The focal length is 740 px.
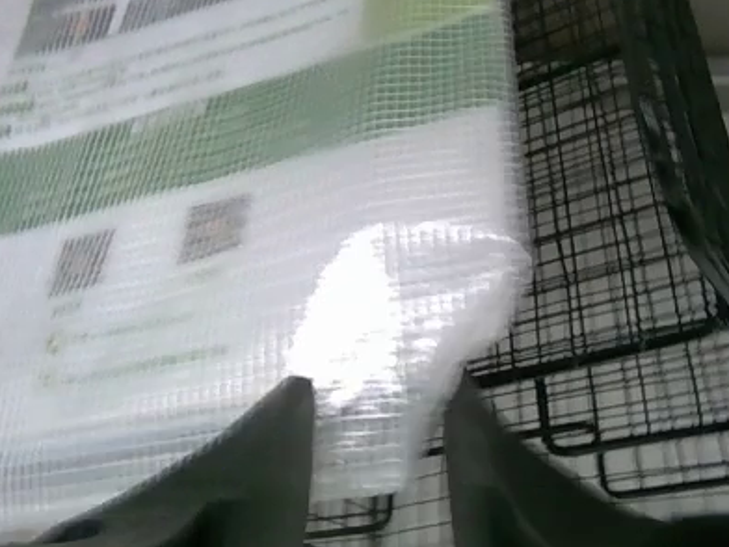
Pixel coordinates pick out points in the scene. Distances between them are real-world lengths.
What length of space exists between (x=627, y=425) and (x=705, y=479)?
0.046m

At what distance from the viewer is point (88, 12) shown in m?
0.288

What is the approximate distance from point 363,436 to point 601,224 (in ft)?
0.953

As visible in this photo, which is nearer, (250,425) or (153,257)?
(250,425)

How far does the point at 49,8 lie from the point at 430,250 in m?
0.215

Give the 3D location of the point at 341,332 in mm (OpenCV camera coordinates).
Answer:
(-5, 13, 168)

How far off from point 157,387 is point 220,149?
75 mm

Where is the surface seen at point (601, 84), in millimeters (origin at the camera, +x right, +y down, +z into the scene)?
(148, -117, 452)

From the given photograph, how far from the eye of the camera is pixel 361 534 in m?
0.408

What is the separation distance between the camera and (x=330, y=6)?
0.774 ft

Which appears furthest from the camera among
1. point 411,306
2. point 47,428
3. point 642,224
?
point 642,224

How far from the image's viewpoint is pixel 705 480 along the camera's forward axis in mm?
313

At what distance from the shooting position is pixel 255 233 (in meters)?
0.197

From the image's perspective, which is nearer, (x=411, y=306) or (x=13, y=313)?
(x=411, y=306)

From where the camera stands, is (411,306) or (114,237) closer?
(411,306)

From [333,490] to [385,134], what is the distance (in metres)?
0.092

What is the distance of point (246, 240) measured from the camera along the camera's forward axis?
0.197 metres

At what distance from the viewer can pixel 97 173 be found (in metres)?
0.237

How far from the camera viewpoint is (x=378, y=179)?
0.616 feet

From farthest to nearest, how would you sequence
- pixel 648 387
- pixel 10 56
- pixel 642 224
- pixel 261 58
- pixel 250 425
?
1. pixel 642 224
2. pixel 648 387
3. pixel 10 56
4. pixel 261 58
5. pixel 250 425

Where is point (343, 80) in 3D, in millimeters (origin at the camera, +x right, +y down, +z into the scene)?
(-6, -55, 212)

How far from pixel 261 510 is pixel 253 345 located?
78 mm

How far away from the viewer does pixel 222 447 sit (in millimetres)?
103
